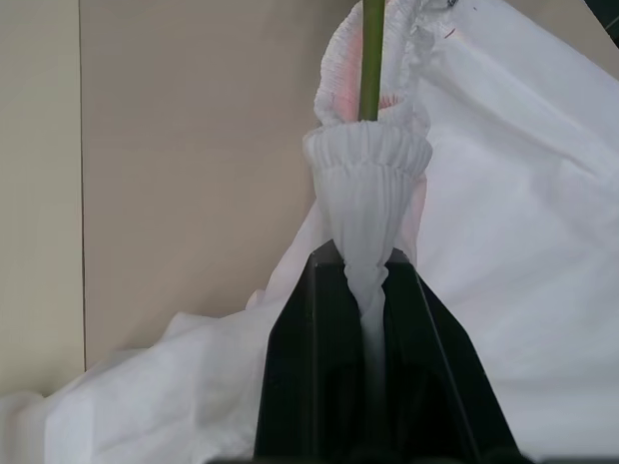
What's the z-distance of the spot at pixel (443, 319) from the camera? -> 0.065 meters
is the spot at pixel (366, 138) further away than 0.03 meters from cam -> Yep
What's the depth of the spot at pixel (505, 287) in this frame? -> 0.205 meters
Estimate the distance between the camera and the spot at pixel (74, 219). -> 0.288 meters
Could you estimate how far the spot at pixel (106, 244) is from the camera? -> 0.275 meters
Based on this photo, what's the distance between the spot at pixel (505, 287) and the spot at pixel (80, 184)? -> 0.301 meters
